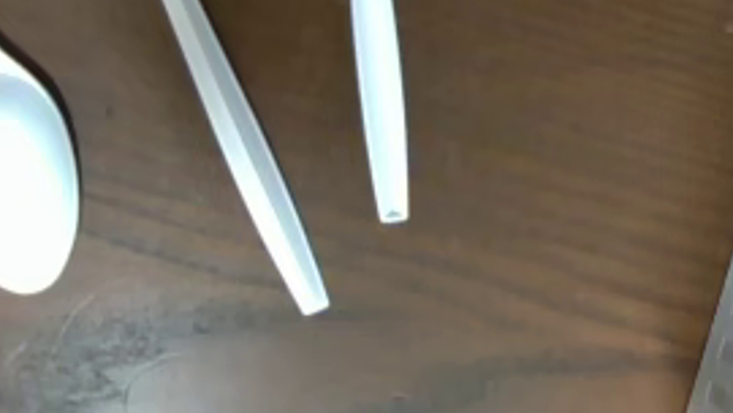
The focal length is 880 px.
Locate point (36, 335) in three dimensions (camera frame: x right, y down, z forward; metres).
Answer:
(-0.087, 0.035, 0.242)

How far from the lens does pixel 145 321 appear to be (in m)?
0.245

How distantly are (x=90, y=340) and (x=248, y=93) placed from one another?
7.9cm

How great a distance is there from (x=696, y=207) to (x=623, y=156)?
0.029 metres

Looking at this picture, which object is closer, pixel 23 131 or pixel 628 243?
pixel 23 131

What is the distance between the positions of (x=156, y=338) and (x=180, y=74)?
71 mm

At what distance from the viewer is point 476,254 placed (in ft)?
0.825

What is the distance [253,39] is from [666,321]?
0.477ft

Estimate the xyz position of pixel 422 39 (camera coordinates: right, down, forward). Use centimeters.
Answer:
(1.6, -4.5, 24.2)

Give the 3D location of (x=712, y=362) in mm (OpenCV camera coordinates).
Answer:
(105, 47, 256)

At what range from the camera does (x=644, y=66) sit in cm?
25.0

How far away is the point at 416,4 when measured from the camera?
9.49 inches

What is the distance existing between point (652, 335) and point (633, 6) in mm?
97

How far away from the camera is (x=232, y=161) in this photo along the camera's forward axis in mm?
241

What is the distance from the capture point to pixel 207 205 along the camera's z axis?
0.242 metres

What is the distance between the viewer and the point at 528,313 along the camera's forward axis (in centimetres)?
25.5

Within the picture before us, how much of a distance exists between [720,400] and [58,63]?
7.98 inches

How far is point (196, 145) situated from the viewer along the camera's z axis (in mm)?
240

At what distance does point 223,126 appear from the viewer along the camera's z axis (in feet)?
0.782
